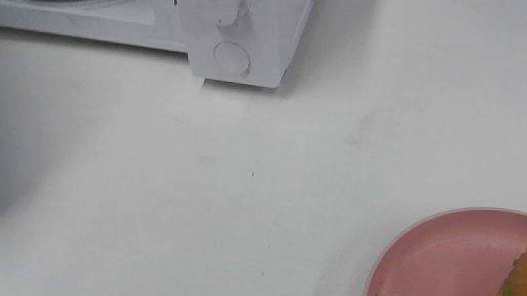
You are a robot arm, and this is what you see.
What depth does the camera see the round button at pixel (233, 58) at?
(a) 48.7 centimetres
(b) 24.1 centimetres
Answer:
a
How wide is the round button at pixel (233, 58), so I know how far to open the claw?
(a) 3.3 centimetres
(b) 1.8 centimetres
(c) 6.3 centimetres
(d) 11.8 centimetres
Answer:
a
